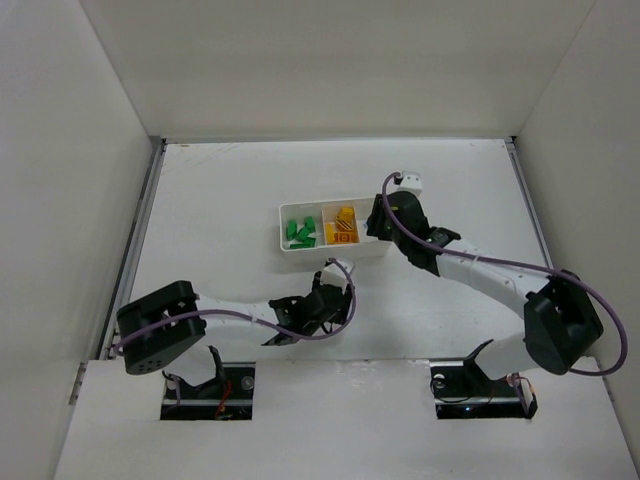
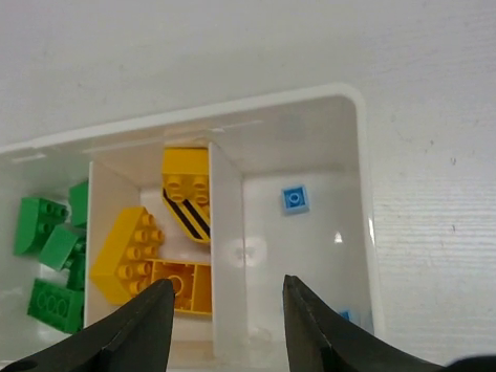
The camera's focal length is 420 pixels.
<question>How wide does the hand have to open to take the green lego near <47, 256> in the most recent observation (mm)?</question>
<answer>Around 24 mm.</answer>
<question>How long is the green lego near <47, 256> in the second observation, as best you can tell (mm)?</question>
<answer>Around 34 mm.</answer>
